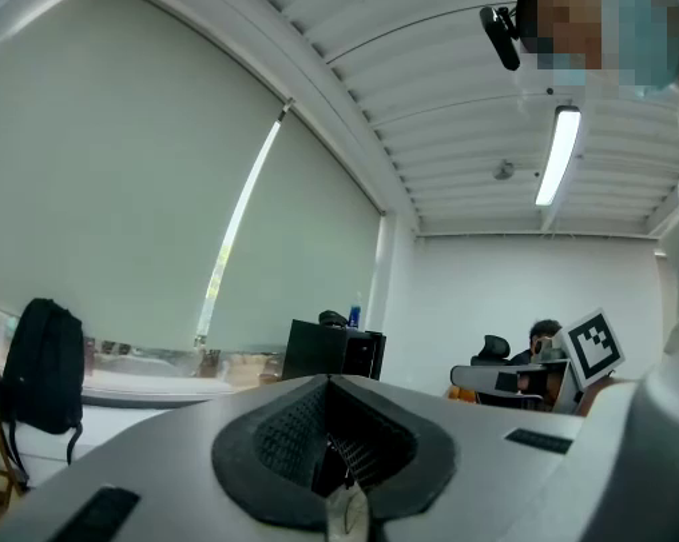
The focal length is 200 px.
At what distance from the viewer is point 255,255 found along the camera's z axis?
114.8cm

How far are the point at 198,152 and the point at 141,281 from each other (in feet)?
2.31

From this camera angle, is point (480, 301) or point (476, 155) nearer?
point (476, 155)

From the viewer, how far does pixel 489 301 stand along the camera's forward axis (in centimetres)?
249.4

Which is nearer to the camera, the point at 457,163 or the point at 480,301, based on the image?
the point at 457,163

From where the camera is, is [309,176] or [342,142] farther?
[342,142]

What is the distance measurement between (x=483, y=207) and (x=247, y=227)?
118.72 inches

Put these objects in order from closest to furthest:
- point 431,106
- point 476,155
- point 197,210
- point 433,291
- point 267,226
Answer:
point 197,210, point 267,226, point 431,106, point 476,155, point 433,291

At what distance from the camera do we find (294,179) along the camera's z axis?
1.40 metres

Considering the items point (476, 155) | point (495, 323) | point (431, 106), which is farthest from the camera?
point (495, 323)

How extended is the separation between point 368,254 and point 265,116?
5.554 feet

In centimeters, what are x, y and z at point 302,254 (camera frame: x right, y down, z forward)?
(-27.1, -12.5, 147.2)

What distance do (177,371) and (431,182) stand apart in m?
3.25

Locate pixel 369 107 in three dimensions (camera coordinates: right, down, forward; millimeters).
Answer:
(298, -1519, 1577)

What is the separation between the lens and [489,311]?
2451 millimetres

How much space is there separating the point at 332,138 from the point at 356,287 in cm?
148.0

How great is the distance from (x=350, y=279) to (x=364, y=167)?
3.965 feet

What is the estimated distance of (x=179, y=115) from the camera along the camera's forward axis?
27.75 inches

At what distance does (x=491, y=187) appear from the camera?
210.5cm

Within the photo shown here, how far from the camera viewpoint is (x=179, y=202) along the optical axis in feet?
2.57

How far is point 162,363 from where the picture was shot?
101.3cm

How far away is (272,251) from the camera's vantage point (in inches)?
49.03

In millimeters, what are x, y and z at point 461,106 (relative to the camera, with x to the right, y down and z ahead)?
(1066, -1412, 1314)
